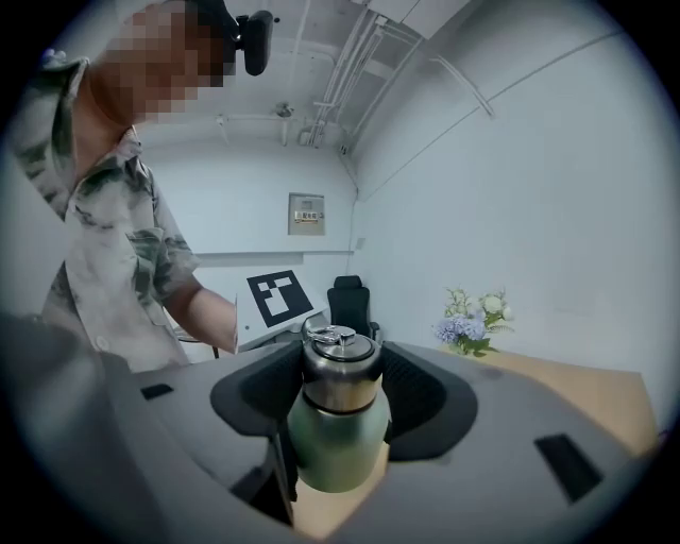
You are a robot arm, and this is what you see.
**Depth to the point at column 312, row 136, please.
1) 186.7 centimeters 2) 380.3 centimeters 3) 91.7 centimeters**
1) 186.7 centimeters

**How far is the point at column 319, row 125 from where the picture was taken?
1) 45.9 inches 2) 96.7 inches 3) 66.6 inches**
3) 66.6 inches

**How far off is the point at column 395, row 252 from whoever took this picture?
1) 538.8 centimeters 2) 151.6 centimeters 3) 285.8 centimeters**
2) 151.6 centimeters

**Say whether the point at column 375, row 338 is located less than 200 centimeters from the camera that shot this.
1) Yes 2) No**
1) Yes

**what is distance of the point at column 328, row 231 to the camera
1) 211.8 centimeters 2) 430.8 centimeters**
1) 211.8 centimeters

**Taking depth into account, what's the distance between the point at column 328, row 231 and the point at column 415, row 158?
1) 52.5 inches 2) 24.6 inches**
1) 52.5 inches

